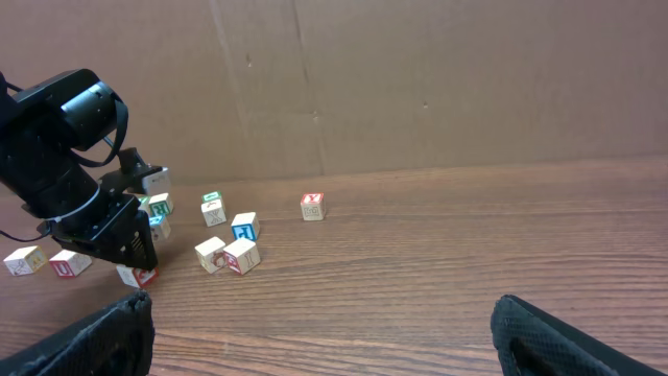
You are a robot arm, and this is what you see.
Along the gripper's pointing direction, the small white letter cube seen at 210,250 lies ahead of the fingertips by 0.28 m.
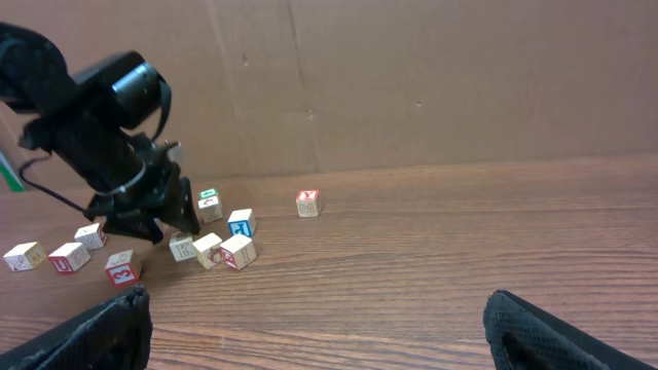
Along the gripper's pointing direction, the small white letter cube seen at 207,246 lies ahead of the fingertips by 0.28 m.
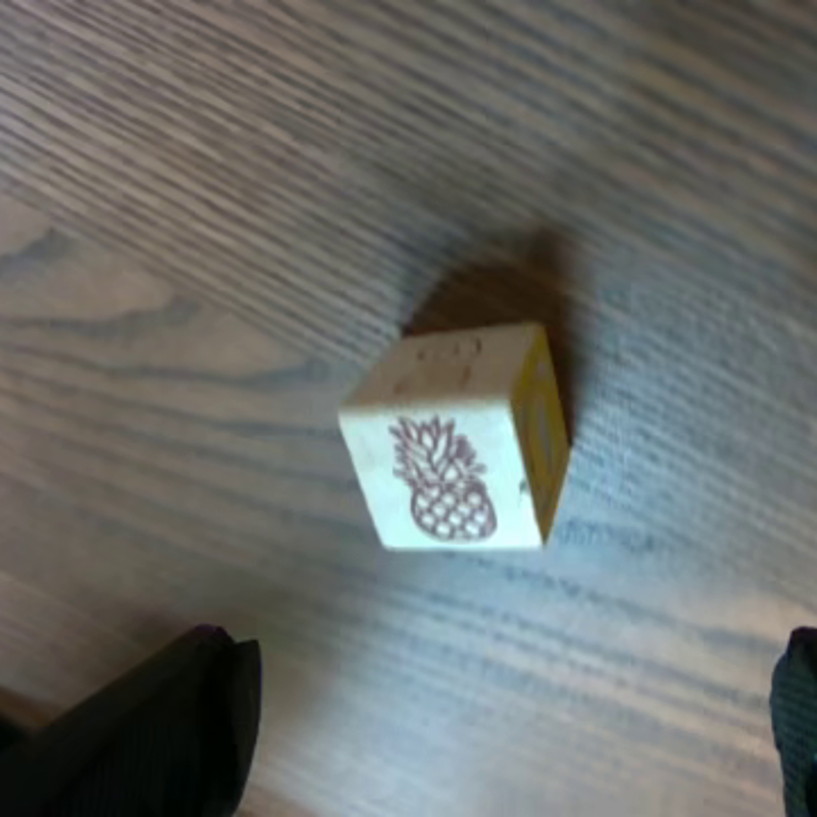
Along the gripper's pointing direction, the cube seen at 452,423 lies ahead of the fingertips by 0.03 m.
